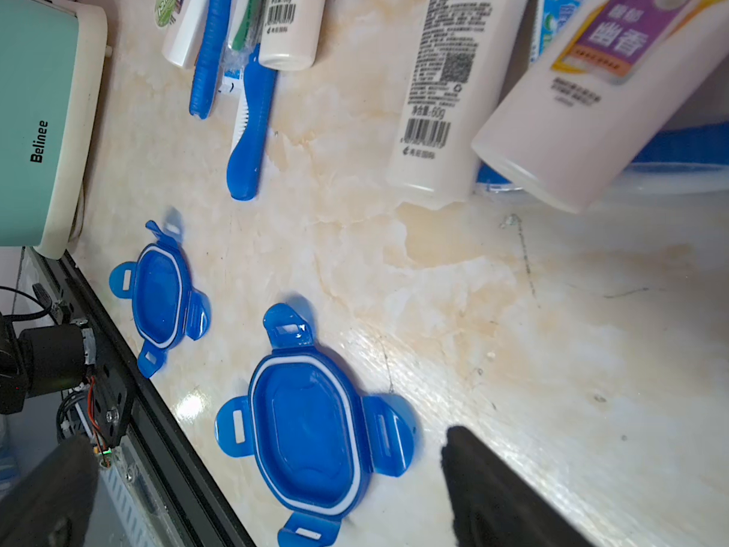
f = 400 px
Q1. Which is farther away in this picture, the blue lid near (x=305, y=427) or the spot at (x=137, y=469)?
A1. the spot at (x=137, y=469)

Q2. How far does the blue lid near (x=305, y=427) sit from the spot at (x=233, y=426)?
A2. 5.2 cm

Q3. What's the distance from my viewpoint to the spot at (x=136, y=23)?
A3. 34.3 cm

